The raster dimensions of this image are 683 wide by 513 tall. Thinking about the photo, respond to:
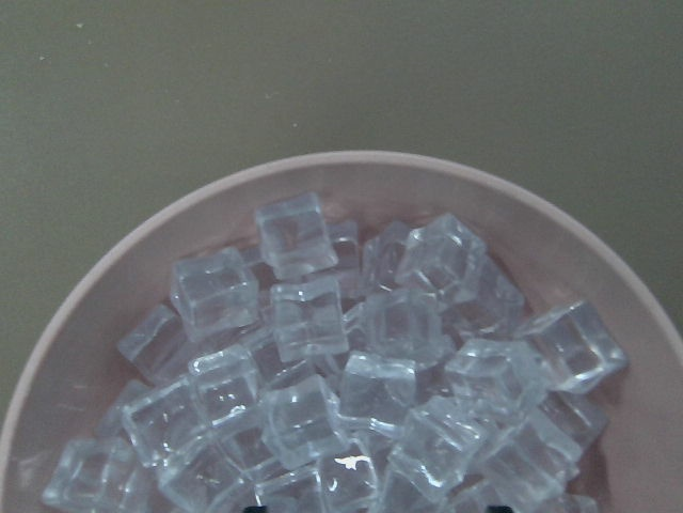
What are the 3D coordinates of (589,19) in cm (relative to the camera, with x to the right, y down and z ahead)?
(12.0, -11.6, 24.0)

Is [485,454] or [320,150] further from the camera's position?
[320,150]

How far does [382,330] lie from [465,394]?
35 millimetres

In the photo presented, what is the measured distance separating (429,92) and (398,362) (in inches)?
5.37

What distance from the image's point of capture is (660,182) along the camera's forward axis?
0.768ft

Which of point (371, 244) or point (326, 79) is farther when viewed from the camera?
point (326, 79)

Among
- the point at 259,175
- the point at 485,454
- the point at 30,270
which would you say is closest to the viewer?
the point at 259,175

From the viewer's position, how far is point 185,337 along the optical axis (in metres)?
0.172

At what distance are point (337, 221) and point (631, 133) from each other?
158 mm

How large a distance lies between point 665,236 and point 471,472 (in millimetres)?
150

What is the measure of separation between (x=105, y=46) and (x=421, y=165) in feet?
0.621

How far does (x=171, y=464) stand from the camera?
16.4cm

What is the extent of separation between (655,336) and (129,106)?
0.779 feet

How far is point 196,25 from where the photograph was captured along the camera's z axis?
0.244 m

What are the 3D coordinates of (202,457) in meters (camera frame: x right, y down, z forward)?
(-0.047, 0.066, 0.166)

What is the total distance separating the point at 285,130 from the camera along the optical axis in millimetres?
239

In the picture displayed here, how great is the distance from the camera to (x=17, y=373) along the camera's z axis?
0.233 meters

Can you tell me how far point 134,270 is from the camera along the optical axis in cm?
15.5

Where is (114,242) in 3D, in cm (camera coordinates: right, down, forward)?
(-10.9, -0.8, 23.7)

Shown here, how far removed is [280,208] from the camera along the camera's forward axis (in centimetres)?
16.3

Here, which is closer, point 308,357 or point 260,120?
point 308,357

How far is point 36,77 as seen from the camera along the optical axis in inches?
9.59

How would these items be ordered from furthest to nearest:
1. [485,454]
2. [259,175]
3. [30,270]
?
[30,270] → [485,454] → [259,175]
